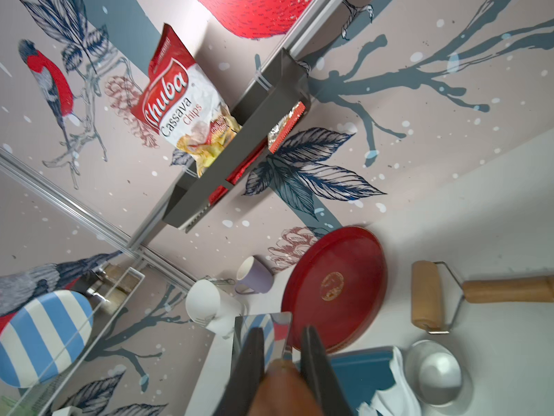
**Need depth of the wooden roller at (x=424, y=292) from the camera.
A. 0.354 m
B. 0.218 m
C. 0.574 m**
A

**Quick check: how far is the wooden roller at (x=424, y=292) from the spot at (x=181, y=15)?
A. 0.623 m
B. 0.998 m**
A

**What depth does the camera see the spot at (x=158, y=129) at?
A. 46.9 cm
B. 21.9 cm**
A

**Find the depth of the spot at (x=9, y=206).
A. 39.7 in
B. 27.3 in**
B

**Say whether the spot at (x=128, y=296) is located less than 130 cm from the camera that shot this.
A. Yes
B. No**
A

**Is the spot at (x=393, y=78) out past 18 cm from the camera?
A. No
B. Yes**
B

